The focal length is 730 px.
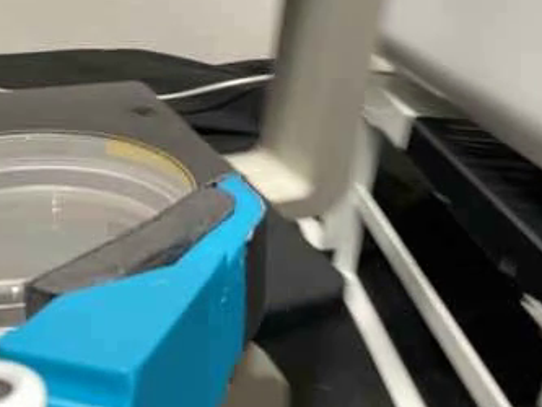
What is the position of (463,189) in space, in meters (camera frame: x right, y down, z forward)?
(0.099, -0.008, 0.386)

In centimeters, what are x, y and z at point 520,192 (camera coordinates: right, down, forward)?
(12.0, -0.6, 36.4)

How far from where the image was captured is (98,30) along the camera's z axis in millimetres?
798

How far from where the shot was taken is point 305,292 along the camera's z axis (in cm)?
21.9

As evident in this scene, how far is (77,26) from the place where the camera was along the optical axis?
788mm

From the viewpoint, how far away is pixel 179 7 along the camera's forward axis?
2.655 feet

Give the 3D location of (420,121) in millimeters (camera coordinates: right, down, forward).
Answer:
(90, -50, 446)

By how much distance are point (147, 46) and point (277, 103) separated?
1.833 feet

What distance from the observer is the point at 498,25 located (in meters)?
0.36

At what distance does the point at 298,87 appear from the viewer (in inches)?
11.38

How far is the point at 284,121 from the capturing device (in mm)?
301

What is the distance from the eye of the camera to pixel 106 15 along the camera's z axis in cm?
79.1

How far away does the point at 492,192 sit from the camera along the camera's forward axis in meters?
0.36
